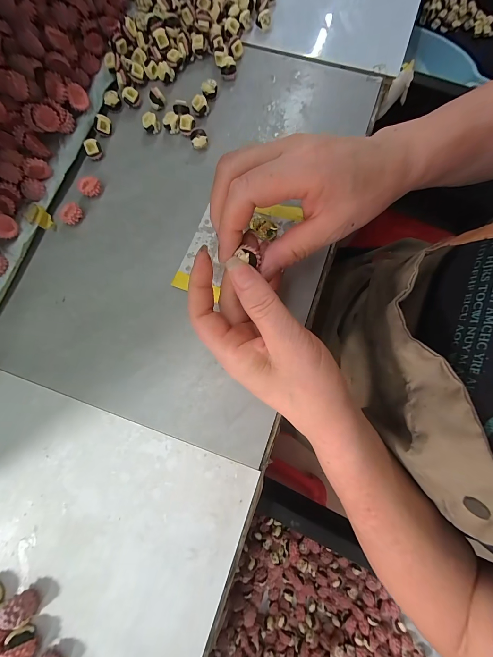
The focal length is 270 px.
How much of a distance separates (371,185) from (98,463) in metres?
0.287

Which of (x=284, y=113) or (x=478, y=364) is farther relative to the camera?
(x=284, y=113)

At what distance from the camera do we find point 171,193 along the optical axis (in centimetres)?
27.1

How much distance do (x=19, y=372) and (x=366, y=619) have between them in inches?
23.89

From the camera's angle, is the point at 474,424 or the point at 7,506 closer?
the point at 474,424

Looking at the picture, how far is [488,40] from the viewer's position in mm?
536

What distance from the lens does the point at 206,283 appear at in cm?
18.3

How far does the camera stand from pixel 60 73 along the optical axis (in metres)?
0.260

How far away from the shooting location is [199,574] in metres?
0.208

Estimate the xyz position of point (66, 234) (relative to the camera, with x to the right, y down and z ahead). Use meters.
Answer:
(-0.173, -0.090, 0.264)

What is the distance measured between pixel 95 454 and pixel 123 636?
130 millimetres

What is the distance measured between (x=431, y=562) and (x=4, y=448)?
34.2cm

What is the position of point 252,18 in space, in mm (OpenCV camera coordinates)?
(7, -339, 299)

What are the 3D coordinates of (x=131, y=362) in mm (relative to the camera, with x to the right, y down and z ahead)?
(-100, 29, 238)

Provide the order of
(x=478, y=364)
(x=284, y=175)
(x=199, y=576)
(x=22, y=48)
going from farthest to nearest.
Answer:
(x=22, y=48), (x=199, y=576), (x=478, y=364), (x=284, y=175)

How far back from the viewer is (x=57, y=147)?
0.868ft

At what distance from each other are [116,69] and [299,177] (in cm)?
26.9

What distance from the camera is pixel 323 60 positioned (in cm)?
29.0

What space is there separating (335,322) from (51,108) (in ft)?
1.228

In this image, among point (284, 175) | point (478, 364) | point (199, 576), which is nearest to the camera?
point (284, 175)

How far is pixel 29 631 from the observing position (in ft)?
0.658

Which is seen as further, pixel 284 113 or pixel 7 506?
pixel 284 113

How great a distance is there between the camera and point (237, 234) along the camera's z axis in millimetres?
169
